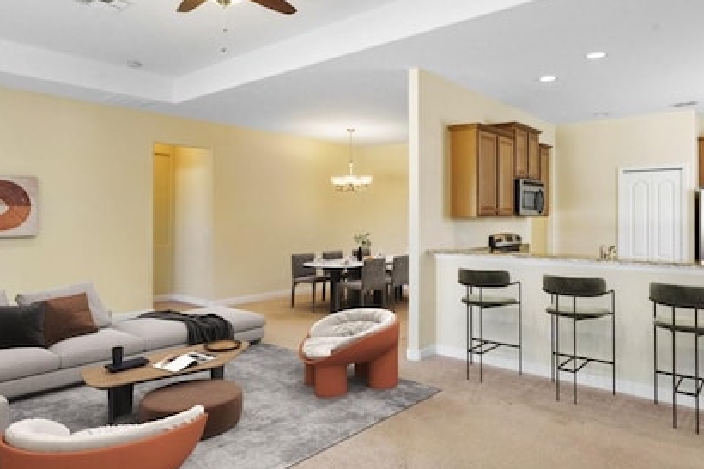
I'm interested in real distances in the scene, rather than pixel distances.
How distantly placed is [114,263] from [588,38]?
587 cm

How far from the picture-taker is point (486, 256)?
4777mm

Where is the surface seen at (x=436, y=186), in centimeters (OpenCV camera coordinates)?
(86, -49, 514)

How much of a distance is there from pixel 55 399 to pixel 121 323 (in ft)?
3.44

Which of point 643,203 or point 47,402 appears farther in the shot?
point 643,203

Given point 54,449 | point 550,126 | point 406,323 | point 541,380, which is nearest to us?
point 54,449

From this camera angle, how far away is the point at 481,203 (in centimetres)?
527

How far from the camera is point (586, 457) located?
2.98m

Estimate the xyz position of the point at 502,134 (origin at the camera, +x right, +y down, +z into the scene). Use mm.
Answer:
(1667, -1106, 5629)

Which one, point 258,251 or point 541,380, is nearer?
point 541,380

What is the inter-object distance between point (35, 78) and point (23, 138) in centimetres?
85

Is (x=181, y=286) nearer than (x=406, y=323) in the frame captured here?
No

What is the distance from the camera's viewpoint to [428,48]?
4.30 meters

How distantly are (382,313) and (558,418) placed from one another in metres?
1.50

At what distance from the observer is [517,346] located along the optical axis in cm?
445

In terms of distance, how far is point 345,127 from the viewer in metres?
8.10

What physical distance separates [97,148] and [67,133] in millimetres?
362

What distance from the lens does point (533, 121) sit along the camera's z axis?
7.09m

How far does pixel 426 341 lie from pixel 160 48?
155 inches

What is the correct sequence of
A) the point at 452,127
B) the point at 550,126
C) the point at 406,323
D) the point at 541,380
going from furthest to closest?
the point at 550,126 > the point at 406,323 > the point at 452,127 > the point at 541,380

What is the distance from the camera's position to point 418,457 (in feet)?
9.94

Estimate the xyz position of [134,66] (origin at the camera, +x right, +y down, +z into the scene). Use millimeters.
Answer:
(-2446, -1916, 5923)

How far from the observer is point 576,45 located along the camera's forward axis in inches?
164
